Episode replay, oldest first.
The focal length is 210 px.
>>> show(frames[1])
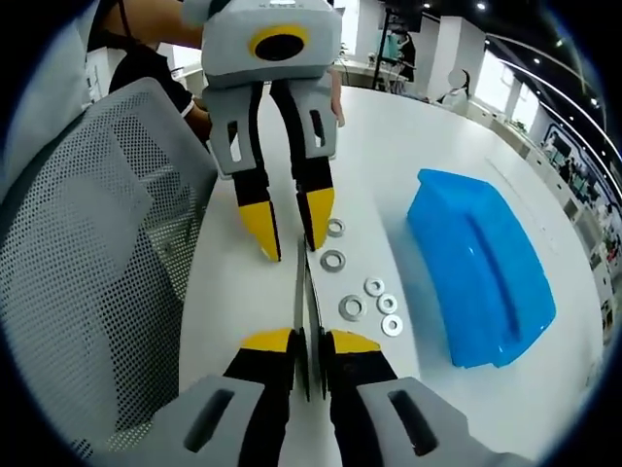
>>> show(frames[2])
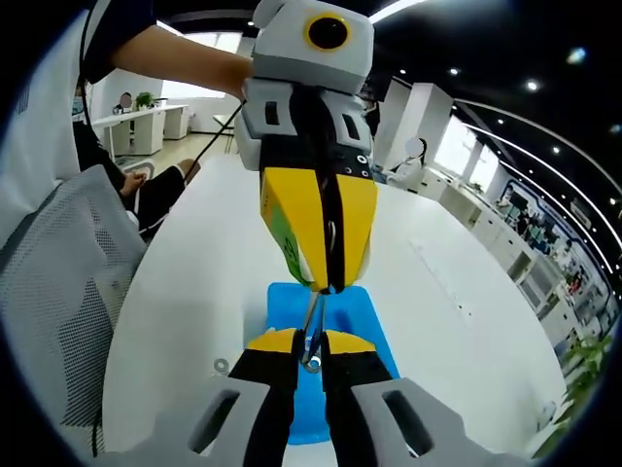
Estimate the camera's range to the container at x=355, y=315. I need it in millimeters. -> 249 mm.
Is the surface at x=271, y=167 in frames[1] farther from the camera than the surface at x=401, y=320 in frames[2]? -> No.
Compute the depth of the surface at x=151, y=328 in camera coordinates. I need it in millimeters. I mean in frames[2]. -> 165 mm.
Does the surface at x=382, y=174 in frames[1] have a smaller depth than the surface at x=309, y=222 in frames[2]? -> No.
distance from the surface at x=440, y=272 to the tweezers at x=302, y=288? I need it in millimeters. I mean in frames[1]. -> 108 mm.
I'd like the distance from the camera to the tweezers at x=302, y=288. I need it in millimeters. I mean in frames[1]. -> 142 mm.
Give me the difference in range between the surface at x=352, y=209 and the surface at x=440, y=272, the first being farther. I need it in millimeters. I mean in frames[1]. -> 55 mm.
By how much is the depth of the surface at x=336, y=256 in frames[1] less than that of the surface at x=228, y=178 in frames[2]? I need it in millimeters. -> 356 mm.
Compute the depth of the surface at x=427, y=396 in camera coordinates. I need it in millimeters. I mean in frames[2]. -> 44 mm.
